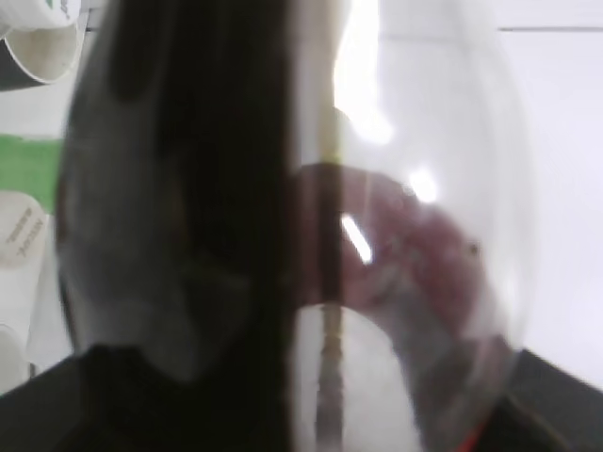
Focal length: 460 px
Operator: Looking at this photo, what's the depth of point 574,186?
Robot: 46.0 cm
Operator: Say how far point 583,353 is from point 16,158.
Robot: 50.2 cm
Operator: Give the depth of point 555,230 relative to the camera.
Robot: 46.4 cm
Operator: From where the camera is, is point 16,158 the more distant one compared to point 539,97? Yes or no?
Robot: no
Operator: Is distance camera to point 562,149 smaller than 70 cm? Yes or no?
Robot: yes
